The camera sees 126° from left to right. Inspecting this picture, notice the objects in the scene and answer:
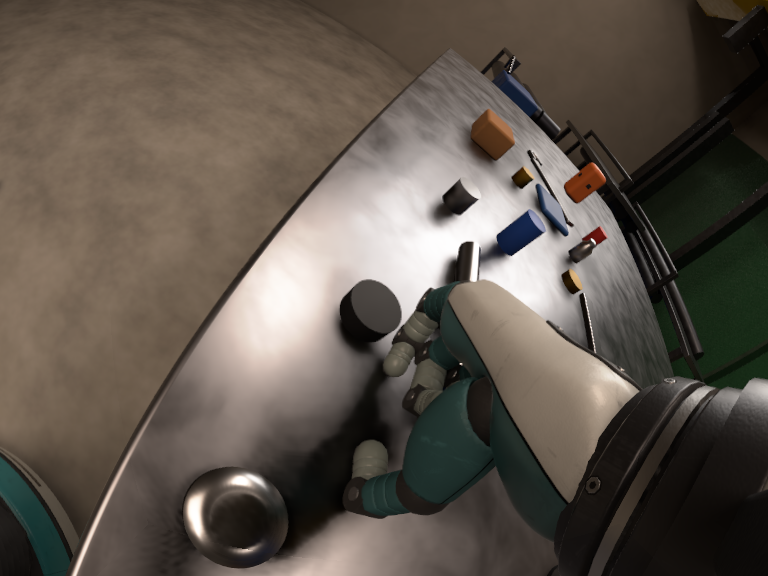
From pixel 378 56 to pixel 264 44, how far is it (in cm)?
164.7

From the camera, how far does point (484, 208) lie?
393mm

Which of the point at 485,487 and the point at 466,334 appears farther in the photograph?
the point at 485,487

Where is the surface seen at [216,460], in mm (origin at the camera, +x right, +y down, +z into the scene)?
(-69, 71, 120)

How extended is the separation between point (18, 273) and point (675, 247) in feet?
16.012

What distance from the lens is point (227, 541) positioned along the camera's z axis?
0.094 metres

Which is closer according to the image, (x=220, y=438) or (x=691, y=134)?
(x=220, y=438)

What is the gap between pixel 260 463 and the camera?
0.130 m

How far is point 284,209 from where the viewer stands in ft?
4.528

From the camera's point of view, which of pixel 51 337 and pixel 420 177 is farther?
pixel 51 337

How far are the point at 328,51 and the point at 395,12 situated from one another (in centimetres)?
132.1

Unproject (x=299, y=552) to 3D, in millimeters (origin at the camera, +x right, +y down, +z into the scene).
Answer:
(-36, 114, 117)

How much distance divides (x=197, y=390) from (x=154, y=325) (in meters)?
0.938

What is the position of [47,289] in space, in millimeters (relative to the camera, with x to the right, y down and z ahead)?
(-978, 4, 678)

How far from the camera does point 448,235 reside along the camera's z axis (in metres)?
0.310

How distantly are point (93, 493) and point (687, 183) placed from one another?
5429mm

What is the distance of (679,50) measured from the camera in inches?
91.27

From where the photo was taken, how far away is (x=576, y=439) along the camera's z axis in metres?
0.061

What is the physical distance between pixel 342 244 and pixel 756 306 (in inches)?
133.62

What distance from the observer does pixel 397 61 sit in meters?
3.551

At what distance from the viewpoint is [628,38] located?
8.258 feet

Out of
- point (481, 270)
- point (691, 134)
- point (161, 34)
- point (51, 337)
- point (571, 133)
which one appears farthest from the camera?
point (571, 133)

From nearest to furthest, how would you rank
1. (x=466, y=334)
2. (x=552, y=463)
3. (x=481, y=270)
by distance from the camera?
(x=552, y=463)
(x=466, y=334)
(x=481, y=270)
